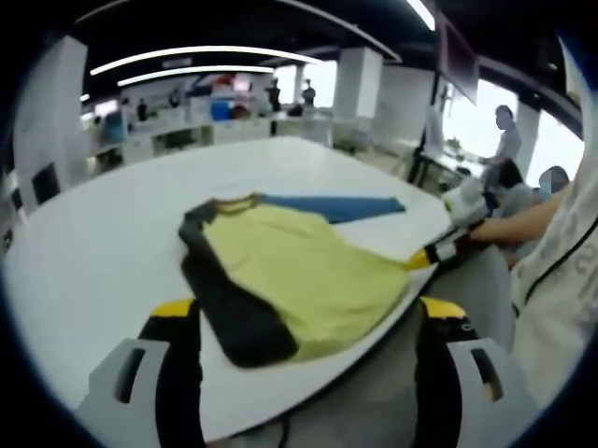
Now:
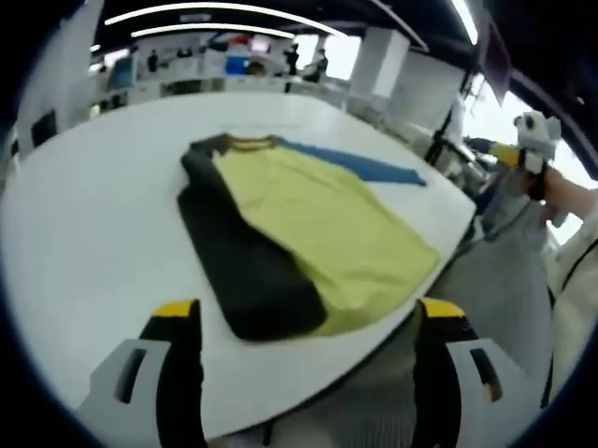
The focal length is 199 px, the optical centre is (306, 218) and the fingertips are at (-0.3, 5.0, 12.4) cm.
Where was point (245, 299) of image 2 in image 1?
[238, 337]
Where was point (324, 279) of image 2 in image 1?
[296, 320]
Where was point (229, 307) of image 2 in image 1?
[226, 344]
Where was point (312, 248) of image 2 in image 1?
[287, 296]
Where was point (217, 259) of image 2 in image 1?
[215, 311]
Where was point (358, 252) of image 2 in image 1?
[328, 294]
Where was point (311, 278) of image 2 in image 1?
[284, 321]
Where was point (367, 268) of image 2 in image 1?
[335, 306]
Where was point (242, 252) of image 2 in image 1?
[235, 303]
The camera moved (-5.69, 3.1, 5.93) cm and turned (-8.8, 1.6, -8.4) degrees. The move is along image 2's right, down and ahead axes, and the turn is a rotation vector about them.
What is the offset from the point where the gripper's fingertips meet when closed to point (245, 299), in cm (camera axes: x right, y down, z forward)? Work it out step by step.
Match in image 1: (238, 337)
Lens distortion: too large to triangulate
Depth by eye ≈ 15.6 cm
Right of the camera ≈ -5.2 cm
Down from the camera ≈ 7.0 cm
From the fingertips = (right, down, depth) - fingertips = (-5.2, 7.0, 15.6) - (-0.3, 5.0, 12.4) = (-4.9, 2.0, 3.2) cm
Is that point where the fingertips would close? no
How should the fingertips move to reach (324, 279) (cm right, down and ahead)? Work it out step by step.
Match in image 1: (296, 320)
Lens distortion: too large to triangulate
Depth by eye ≈ 19.6 cm
Right of the camera ≈ 1.9 cm
Down from the camera ≈ 6.3 cm
From the fingertips = (right, down, depth) - fingertips = (1.9, 6.3, 19.6) - (-0.3, 5.0, 12.4) = (2.2, 1.3, 7.2) cm
Is that point where the fingertips would close? no
